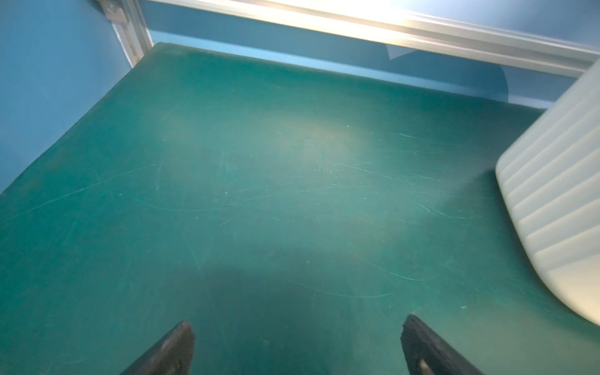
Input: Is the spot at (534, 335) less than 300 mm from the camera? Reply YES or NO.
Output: YES
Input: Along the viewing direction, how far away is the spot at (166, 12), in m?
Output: 0.308 m
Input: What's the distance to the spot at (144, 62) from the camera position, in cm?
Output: 29.8 cm
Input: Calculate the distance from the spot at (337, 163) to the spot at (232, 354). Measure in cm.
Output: 19.0 cm
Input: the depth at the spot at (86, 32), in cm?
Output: 27.3 cm
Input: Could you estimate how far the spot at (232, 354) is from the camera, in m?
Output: 0.135 m
